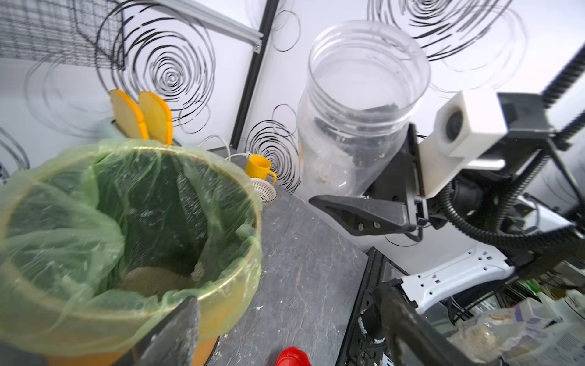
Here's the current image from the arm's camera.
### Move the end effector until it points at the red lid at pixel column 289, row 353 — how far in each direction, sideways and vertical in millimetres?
2 left / 355 down

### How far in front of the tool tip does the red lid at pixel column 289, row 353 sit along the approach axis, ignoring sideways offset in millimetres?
149

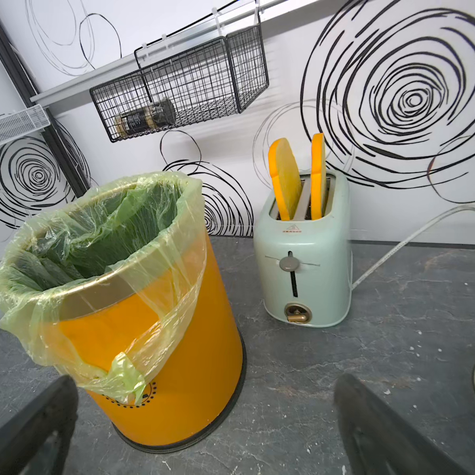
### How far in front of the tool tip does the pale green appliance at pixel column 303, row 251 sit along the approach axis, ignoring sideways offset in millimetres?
240

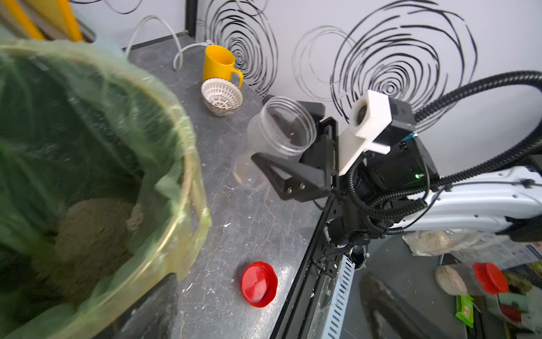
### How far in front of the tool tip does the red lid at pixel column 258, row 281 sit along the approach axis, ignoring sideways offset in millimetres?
187

